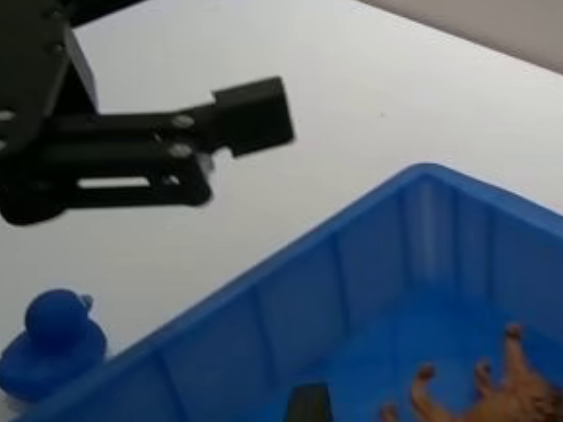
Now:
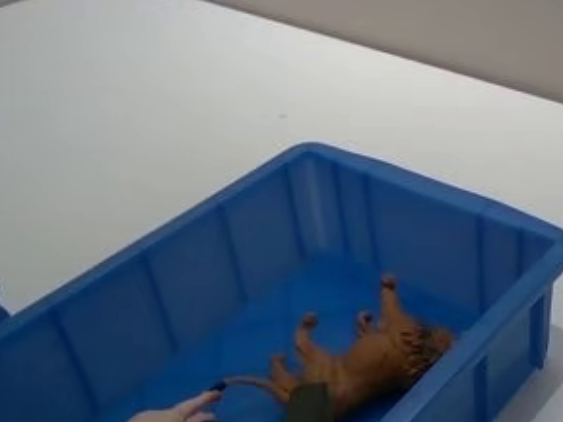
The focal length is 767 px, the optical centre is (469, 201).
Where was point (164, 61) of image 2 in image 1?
[255, 43]
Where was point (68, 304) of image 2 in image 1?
[173, 343]
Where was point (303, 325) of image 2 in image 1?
[419, 376]
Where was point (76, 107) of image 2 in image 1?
[166, 91]
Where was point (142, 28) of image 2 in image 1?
[233, 5]
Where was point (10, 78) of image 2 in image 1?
[99, 54]
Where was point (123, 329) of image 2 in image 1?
[226, 367]
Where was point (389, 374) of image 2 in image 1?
out of view
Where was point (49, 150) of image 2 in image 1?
hidden
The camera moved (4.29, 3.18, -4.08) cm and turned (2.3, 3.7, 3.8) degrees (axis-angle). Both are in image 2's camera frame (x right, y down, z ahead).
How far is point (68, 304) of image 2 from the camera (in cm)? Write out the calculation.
In image 1: (173, 343)
Lens distortion: small
Without the rotation = (173, 343) rotated by (-2.3, -3.7, -3.8) degrees = (123, 401)
Shift in y = 401 − 304 = 97 px
Pixels from centre = 401 − 201 = 200 px
Depth = (focal length × move down − pixels from centre × move ahead) / shift = (767 × 3.18 − 200 × (-4.08)) / 97 = (2439.06 − (-816)) / 97 = 3255.06 / 97 = 33.6 cm
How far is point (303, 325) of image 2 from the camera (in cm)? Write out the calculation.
In image 1: (419, 376)
Lens distortion: small
Without the rotation = (419, 376) rotated by (-2.3, -3.7, -3.8) degrees = (381, 414)
Shift in y = 414 − 325 = 89 px
Pixels from centre = 414 − 201 = 213 px
Depth = (focal length × move down − pixels from centre × move ahead) / shift = (767 × 3.18 − 213 × (-4.08)) / 89 = (2439.06 − (-869.04)) / 89 = 3308.1 / 89 = 37.2 cm
